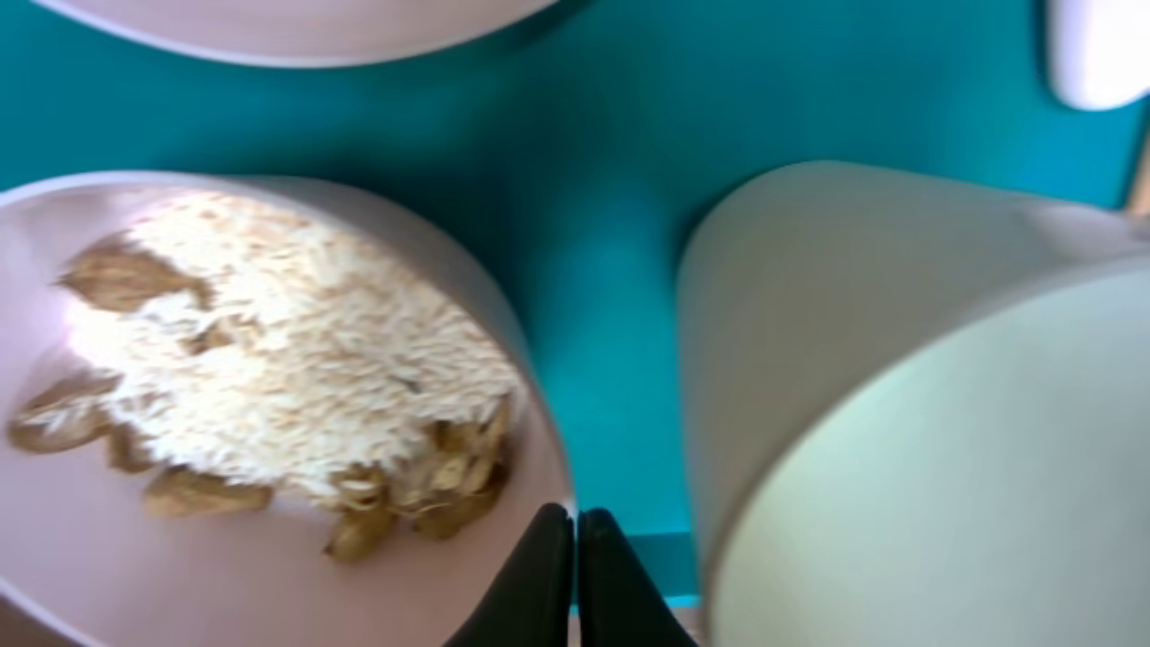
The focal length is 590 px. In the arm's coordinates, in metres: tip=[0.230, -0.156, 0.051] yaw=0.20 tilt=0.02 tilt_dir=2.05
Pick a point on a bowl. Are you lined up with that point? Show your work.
Bowl: pixel (133, 581)
Spot straight below the gripper: (574, 362)
Offset right in the picture ≈ -0.099 m
Offset up in the picture ≈ -0.038 m
Picture right, in the arm's axes = (cos(yaw), sin(yaw)) = (cos(0.20), sin(0.20)) = (0.980, 0.199)
Picture up, in the arm's axes = (-sin(yaw), cos(yaw)) = (-0.199, 0.980)
Move = offset right × picture right + offset up × picture up = -0.099 × (0.980, 0.199) + (-0.038) × (-0.199, 0.980) = (-0.089, -0.057) m
New position = tip + move = (0.230, -0.156) + (-0.089, -0.057) = (0.141, -0.213) m
Length of the move = √((-0.089)² + (-0.057)²) = 0.106 m
Lined up (within 0.02 m)? 0.106 ≥ 0.02, so no
